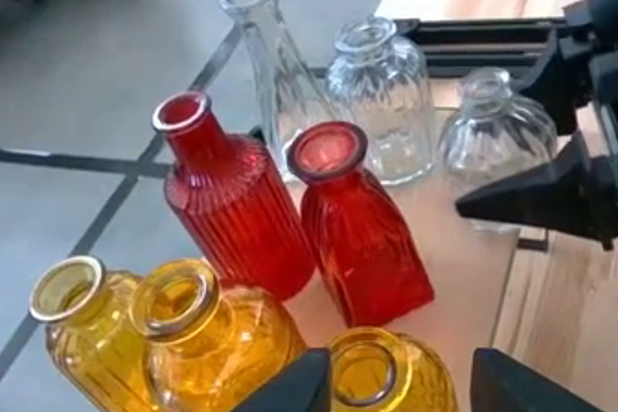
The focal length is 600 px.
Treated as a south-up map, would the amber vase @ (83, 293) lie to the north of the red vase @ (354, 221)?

yes

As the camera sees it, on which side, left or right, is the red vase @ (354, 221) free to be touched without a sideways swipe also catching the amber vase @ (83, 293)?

right

